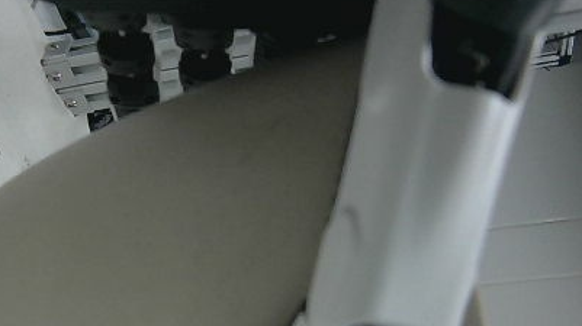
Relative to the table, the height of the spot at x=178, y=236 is 24 centimetres.
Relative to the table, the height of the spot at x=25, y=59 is 0 centimetres.
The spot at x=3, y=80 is 0 centimetres above the table.
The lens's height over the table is 27 centimetres.
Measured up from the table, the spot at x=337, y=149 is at 27 centimetres.
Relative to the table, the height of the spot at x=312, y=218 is 26 centimetres.
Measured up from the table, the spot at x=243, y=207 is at 25 centimetres.
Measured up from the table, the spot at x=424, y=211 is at 28 centimetres.
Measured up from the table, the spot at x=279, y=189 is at 26 centimetres.
